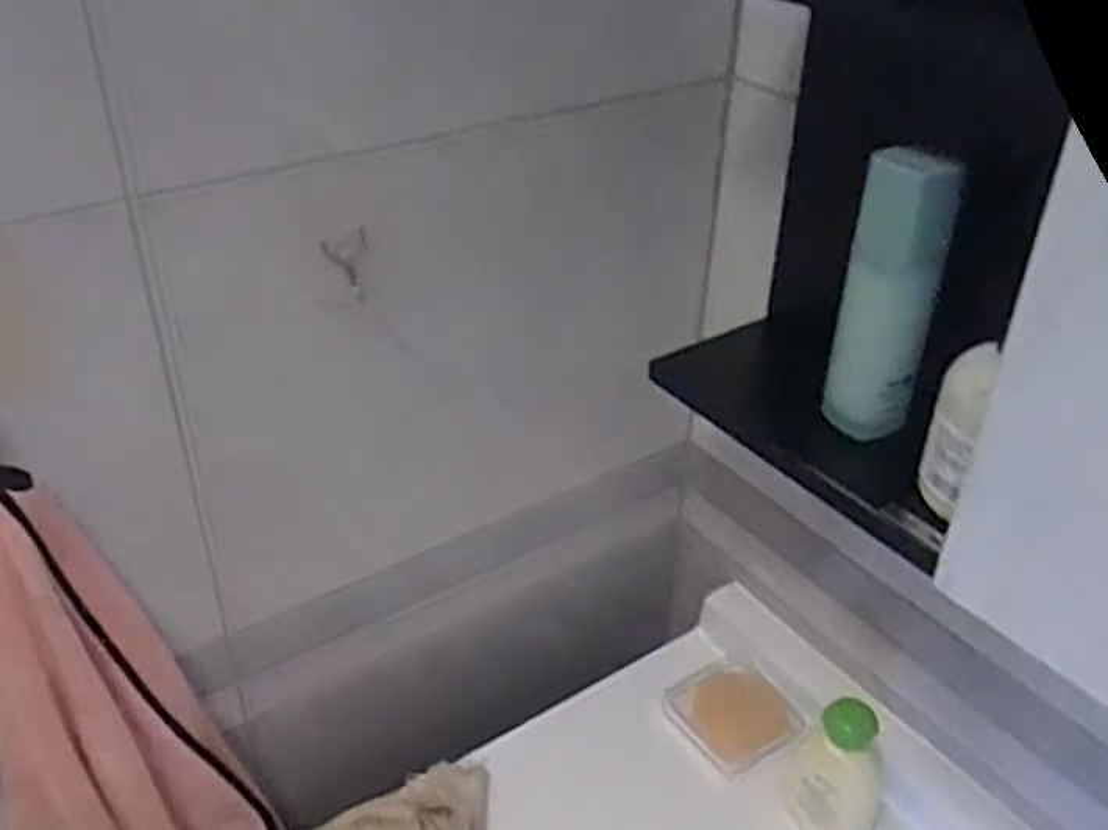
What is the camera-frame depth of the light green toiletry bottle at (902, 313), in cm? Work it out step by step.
Edges: (921, 149), (858, 441)
Actual size across the line of sight ≈ 16.0 cm
Apparent size = √((921 - 858)² + (441 - 149)²) = 299 px
Focal length ≈ 1020 px
Depth = focal length · actual size / apparent size = 1020 · 16.0 / 299 = 54.6 cm
